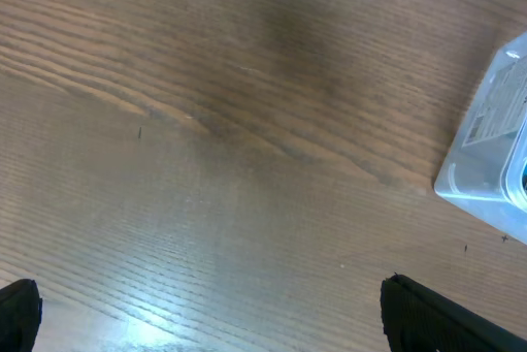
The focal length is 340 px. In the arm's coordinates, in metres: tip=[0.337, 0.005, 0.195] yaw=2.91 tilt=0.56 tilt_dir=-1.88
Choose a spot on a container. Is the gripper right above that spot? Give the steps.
Container: at (486, 172)
Spot straight below the gripper: (209, 236)
Gap right in the picture ~ 0.204 m
Gap up in the picture ~ 0.052 m
Picture right, in the arm's axes = (cos(yaw), sin(yaw)) = (cos(2.91), sin(2.91)) = (-0.973, 0.230)
Picture up, in the arm's axes = (-sin(yaw), cos(yaw)) = (-0.230, -0.973)
Move = gap right * picture right + gap up * picture up = 0.204 * (-0.973, 0.230) + 0.052 * (-0.230, -0.973) = (-0.210, -0.004) m
New position = tip + move = (0.337, 0.005) + (-0.210, -0.004) = (0.127, 0.001) m
Distance to move = sqrt((-0.210)**2 + (-0.004)**2) = 0.210 m
Lined up (within 0.02 m)? 0.210 >= 0.02, so no
